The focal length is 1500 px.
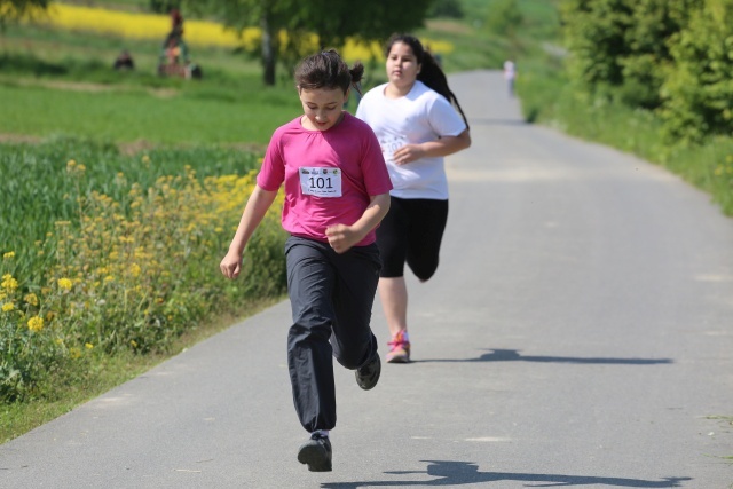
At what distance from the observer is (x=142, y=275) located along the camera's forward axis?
997cm

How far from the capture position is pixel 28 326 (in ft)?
27.9

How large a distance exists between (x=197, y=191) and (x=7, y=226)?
94.3 inches

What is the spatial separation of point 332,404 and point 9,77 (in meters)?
48.0

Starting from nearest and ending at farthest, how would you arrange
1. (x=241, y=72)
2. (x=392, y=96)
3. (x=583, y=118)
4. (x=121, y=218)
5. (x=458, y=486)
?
1. (x=458, y=486)
2. (x=392, y=96)
3. (x=121, y=218)
4. (x=583, y=118)
5. (x=241, y=72)

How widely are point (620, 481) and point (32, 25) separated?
73.7m

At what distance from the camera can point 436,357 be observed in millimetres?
9164

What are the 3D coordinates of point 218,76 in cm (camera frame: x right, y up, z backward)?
(-657, 745, -6656)

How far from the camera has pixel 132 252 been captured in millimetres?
10359

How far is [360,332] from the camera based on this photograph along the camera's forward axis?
6.43 meters

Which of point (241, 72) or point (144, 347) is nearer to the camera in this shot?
point (144, 347)

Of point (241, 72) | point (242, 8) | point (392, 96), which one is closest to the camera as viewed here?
point (392, 96)

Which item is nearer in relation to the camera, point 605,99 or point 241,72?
point 605,99

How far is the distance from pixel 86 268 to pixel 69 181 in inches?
188

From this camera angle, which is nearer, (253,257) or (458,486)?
(458,486)

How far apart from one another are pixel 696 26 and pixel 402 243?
17.6 metres

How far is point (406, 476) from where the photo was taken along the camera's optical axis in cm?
616

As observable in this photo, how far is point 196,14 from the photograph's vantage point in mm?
61531

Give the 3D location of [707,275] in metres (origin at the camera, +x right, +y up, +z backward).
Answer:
(2.98, -0.27, -13.13)

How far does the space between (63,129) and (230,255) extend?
1002 inches

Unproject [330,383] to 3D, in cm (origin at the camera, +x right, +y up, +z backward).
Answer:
(-14, -55, -602)

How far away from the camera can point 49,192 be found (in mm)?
13367

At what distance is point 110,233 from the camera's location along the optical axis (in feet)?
35.2
